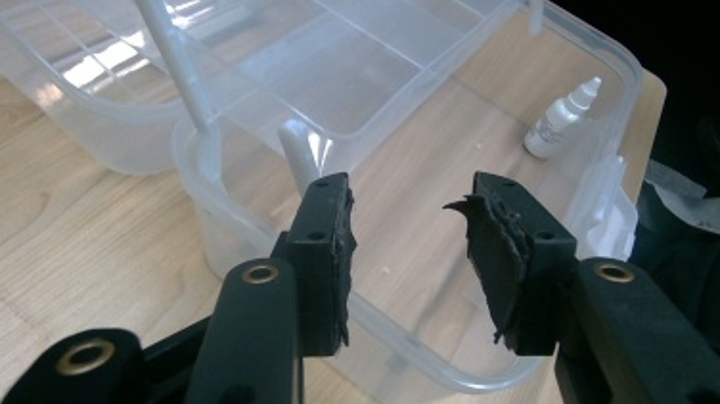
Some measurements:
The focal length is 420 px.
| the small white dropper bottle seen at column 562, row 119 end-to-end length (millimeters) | 82 |
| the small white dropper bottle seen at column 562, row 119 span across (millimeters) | 28 |
